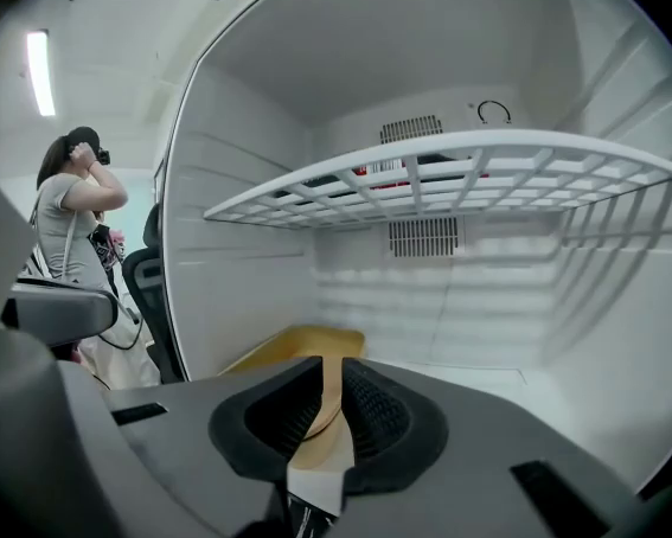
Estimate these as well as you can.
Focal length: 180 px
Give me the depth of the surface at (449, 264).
Approximately 8.1 in.

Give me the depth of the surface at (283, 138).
Approximately 8.7 in.

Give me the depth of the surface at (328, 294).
Approximately 11.5 in.

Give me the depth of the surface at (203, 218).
Approximately 5.7 in.

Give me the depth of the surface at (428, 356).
Approximately 9.0 in.

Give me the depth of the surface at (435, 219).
Approximately 8.1 in.

